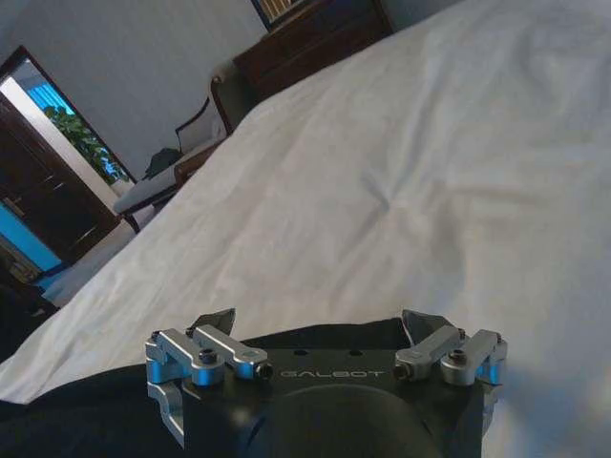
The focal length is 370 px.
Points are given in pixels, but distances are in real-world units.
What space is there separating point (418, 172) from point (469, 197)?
9.2cm

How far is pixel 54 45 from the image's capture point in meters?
3.636

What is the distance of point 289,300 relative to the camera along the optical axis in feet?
1.196

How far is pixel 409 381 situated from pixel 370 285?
202 mm

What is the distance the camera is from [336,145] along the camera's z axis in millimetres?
615

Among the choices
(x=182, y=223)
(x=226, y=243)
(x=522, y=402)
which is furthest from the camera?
(x=182, y=223)

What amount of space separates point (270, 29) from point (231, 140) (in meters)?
2.315

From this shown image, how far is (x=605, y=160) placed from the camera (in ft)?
0.908

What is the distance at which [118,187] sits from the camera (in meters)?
5.190

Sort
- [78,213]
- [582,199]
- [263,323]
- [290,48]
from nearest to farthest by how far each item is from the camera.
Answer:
[582,199], [263,323], [290,48], [78,213]

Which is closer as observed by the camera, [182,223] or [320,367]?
[320,367]

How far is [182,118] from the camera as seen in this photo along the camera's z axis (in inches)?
149.43

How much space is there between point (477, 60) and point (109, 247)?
429.1cm

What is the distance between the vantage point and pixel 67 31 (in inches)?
138.87

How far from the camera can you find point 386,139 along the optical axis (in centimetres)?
52.5

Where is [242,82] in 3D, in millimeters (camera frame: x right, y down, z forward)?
(-480, -1226, 3047)

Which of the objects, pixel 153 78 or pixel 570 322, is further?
pixel 153 78

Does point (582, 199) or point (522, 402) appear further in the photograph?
point (582, 199)

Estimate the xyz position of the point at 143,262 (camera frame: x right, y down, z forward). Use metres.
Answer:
(-0.279, 0.055, 0.662)

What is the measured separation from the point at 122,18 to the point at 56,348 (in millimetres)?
3699

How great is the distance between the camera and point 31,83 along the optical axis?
4.258 meters

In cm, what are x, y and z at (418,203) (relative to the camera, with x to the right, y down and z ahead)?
(12.0, -2.9, 38.0)

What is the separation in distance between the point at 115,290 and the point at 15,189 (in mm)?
4484
